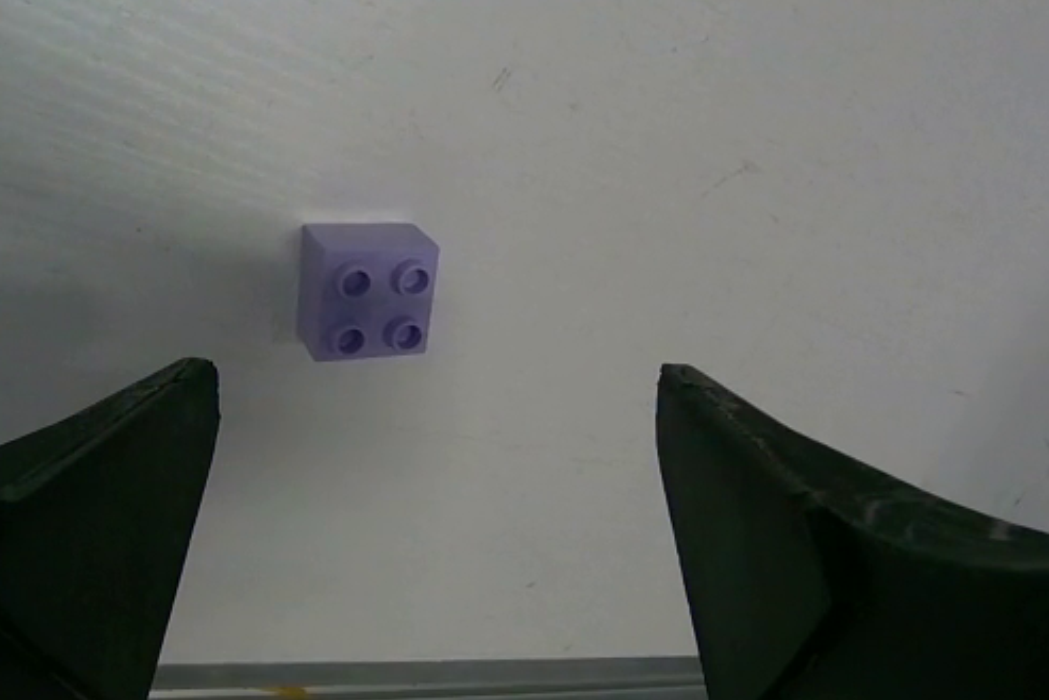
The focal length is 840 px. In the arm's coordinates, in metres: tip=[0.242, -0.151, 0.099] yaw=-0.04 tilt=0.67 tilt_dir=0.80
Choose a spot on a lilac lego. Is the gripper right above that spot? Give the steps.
Lilac lego: at (367, 273)
Spot straight below the gripper: (305, 252)
Offset right in the picture ≈ 0.012 m
Offset up in the picture ≈ -0.005 m
Picture right, in the arm's axes = (cos(yaw), sin(yaw)) = (cos(-0.04), sin(-0.04)) = (0.999, -0.040)
Picture up, in the arm's axes = (-sin(yaw), cos(yaw)) = (0.040, 0.999)
Move = offset right · picture right + offset up · picture up = 0.012 · (0.999, -0.040) + (-0.005) · (0.040, 0.999) = (0.012, -0.005) m
New position = tip + move = (0.242, -0.151) + (0.012, -0.005) = (0.254, -0.156) m
Length of the move = √(0.012² + (-0.005)²) = 0.013 m
Lined up (within 0.02 m)? 0.013 < 0.02, so yes
